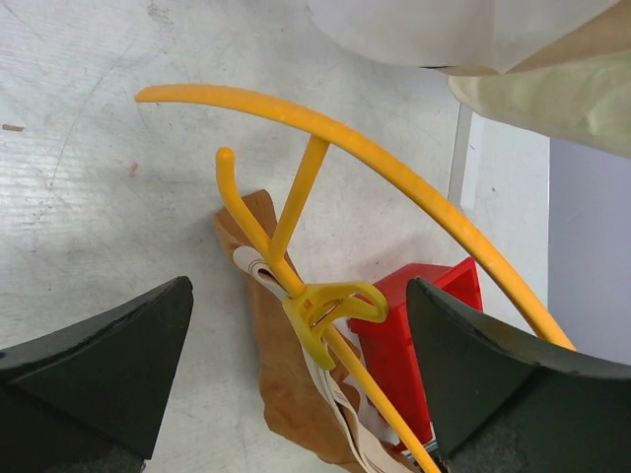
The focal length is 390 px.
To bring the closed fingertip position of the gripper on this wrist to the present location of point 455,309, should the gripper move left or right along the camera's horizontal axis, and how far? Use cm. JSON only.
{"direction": "right", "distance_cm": 4.4}

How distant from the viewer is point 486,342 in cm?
8.4

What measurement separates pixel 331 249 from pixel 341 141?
27.1 cm

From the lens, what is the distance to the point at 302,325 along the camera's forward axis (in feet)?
0.521

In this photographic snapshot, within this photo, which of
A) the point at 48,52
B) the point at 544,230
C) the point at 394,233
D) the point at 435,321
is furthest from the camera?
the point at 544,230

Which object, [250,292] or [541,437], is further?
[250,292]

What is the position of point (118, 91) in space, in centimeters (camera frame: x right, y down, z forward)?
(-13.7, -10.6, 27.1)

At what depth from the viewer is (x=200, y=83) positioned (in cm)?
30.4

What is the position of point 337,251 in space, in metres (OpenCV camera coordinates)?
(0.024, 0.011, 0.388)

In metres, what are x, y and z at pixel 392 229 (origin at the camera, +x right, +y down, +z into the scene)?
(0.088, -0.013, 0.432)

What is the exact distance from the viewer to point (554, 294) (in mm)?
715

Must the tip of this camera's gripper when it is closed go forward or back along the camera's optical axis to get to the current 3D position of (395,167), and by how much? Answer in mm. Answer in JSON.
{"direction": "back", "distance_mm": 36}

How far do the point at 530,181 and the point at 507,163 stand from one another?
2.95 inches

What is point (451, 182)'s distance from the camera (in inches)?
19.11

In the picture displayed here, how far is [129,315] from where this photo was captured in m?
0.101

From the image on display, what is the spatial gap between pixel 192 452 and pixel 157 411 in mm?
232

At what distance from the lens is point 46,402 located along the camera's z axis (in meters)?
0.068

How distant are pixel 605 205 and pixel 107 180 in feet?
2.422

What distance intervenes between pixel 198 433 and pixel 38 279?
0.168 meters

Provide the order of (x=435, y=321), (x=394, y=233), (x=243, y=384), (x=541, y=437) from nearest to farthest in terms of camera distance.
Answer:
(x=541, y=437) < (x=435, y=321) < (x=243, y=384) < (x=394, y=233)

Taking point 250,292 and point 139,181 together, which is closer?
point 139,181

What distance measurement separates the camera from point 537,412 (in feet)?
0.205

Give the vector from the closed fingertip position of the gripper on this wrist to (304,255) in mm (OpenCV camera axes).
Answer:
(-4, -3, 215)

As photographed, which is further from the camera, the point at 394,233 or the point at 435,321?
the point at 394,233

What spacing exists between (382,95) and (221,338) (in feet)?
0.977

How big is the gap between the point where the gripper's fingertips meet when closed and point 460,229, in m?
0.063

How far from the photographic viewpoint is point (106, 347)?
0.288 feet
